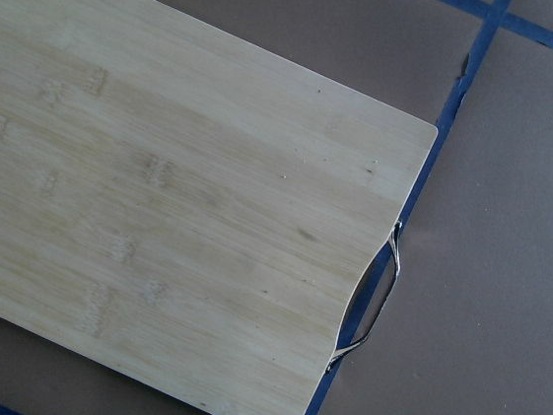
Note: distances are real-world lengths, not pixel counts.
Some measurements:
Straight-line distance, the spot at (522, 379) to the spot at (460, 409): 4.8 centimetres.
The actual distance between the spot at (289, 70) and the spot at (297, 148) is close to 5.2 centimetres.
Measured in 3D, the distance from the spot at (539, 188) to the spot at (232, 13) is 24.0 centimetres.
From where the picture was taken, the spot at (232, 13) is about 30.9 centimetres away.
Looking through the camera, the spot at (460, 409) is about 31.9 centimetres away.
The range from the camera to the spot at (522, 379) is 31.5 centimetres.
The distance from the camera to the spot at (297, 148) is 30.2 centimetres.
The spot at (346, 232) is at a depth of 30.3 centimetres.
